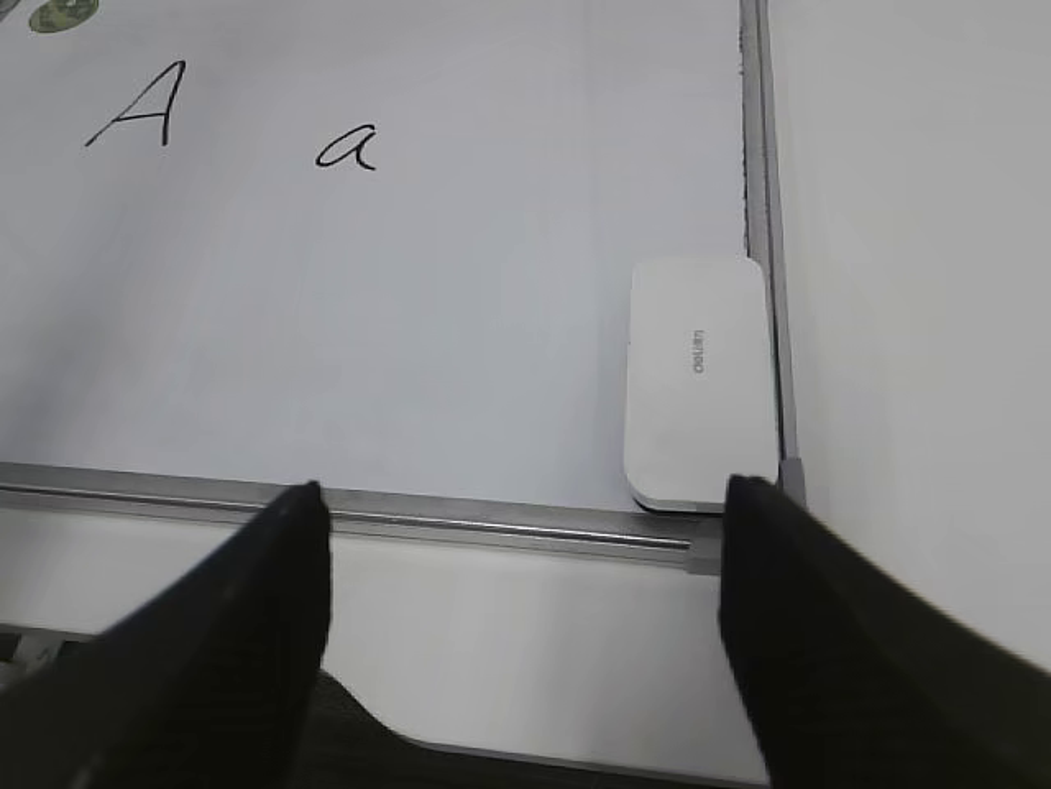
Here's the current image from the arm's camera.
Set the gripper width for the eraser at pixel x=698, y=383: how wide is it? A rough figure will do.
Best guess: 6 cm.
